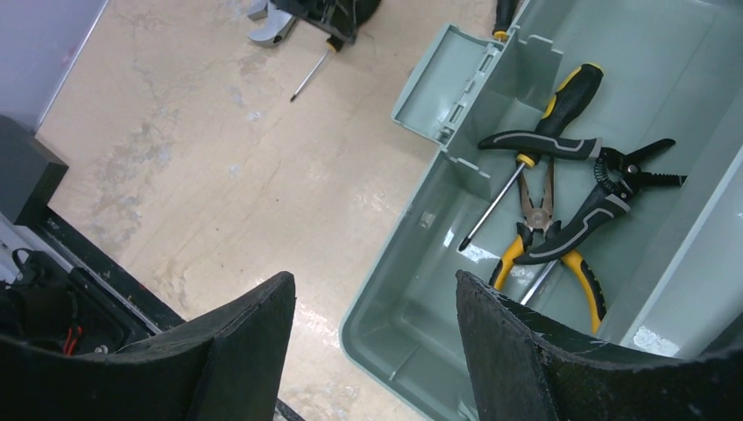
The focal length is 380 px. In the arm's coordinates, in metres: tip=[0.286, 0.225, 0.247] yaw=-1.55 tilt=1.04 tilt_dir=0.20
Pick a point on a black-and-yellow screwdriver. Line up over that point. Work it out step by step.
Black-and-yellow screwdriver: at (571, 98)
Going straight down, the gripper lands at: (444, 289)
Error right in the picture: about 0.119 m
Error up in the picture: about 0.161 m
Picture right, in the arm's axes = (cos(yaw), sin(yaw)) = (cos(-1.55), sin(-1.55)) = (0.021, -1.000)
Picture up, in the arm's axes = (-sin(yaw), cos(yaw)) = (1.000, 0.021)
Move = error right * picture right + error up * picture up = 0.119 * (0.021, -1.000) + 0.161 * (1.000, 0.021) = (0.163, -0.116) m
Target = tip + move = (0.286, 0.225) + (0.163, -0.116) = (0.449, 0.109) m
Length of the move = sqrt(0.163^2 + (-0.116)^2) = 0.200 m
Already lined up (within 0.02 m)? 0.200 >= 0.02, so no
